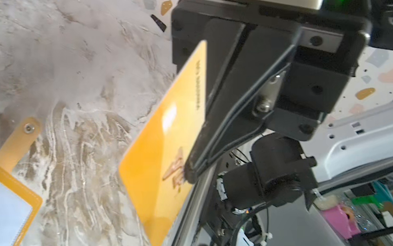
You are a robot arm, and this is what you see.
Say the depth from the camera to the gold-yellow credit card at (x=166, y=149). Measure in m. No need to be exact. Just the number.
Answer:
0.10
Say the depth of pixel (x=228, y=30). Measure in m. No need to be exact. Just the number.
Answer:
0.15
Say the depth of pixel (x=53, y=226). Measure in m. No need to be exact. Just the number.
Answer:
0.24
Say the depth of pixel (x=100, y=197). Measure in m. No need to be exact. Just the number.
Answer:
0.30
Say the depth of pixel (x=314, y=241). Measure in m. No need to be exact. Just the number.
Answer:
0.72
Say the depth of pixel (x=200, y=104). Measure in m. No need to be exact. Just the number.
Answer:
0.12
